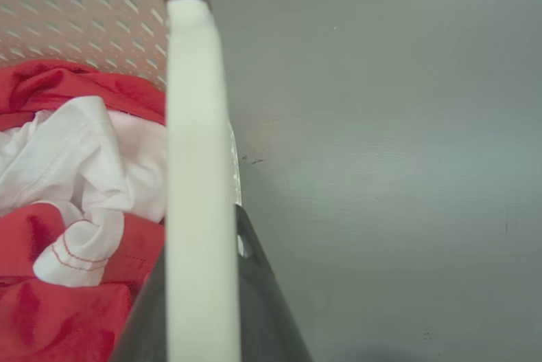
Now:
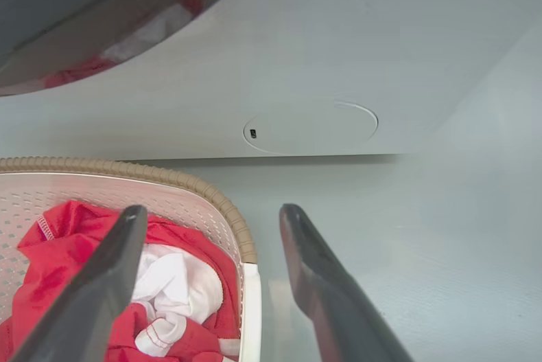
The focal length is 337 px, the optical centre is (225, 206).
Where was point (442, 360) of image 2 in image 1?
[433, 12]
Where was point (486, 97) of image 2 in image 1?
out of view
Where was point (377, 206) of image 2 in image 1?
out of view
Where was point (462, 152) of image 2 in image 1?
out of view
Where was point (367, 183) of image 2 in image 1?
out of view
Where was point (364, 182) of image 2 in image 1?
out of view
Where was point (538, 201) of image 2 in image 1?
out of view
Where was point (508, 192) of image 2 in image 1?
out of view
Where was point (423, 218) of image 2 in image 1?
out of view
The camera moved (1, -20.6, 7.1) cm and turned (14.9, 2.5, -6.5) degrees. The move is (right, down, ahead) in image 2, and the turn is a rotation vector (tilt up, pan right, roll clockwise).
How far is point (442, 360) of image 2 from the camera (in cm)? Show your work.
In image 1: (433, 12)
Lens distortion: small
Corrected for the turn = (433, 12) rotated by (-14.9, -2.5, 6.5) degrees = (408, 139)
Shift in y = 139 - 360 = -221 px
Pixels from centre = 139 - 206 = -67 px
Depth = (focal length * move down - pixels from centre * move ahead) / shift = (337 * (-20.6) - (-67) * 7.1) / (-221) = (-6942.2 - (-475.7)) / (-221) = -6466.5 / (-221) = 29.3 cm
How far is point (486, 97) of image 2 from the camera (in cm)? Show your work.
In image 1: out of view, so can't triangulate
Depth by eye ~ 33.9 cm
